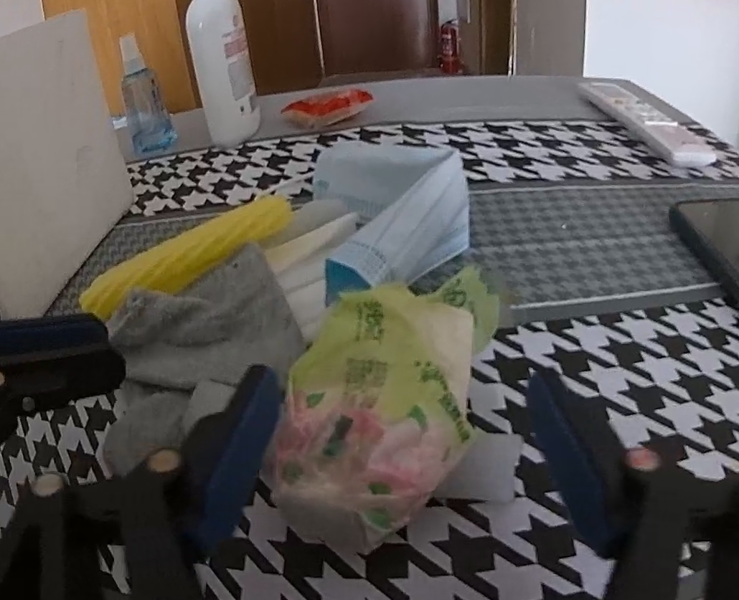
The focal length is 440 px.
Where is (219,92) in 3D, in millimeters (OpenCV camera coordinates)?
(-133, -175, 333)

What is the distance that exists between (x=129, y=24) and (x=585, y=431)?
1.62 m

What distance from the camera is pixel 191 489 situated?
0.242ft

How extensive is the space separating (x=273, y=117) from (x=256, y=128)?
4.2cm

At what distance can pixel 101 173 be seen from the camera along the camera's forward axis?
10.33 inches

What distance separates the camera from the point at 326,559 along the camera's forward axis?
0.11m

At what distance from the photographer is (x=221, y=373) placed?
0.519 feet

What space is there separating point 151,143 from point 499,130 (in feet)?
1.12

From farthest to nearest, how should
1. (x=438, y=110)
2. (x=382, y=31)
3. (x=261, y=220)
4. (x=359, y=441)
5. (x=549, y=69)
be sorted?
(x=382, y=31) → (x=549, y=69) → (x=438, y=110) → (x=261, y=220) → (x=359, y=441)

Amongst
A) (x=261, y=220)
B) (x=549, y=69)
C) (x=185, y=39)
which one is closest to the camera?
(x=261, y=220)

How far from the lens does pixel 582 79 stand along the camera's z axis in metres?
0.45

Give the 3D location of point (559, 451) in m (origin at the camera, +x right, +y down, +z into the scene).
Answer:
(0.041, 0.034, 0.086)

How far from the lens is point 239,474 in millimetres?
87

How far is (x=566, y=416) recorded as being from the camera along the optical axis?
0.09 meters

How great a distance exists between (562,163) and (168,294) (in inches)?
10.32

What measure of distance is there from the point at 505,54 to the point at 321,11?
1.74 m

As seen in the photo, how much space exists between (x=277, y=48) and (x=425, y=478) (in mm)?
2609

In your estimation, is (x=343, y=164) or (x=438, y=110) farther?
(x=438, y=110)

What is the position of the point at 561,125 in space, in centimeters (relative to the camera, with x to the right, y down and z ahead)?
(16.6, -15.0, 33.3)

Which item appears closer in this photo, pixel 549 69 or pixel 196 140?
pixel 196 140

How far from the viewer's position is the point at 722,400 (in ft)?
0.41

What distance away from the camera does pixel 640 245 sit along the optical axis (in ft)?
0.66

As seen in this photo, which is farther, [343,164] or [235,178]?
[235,178]
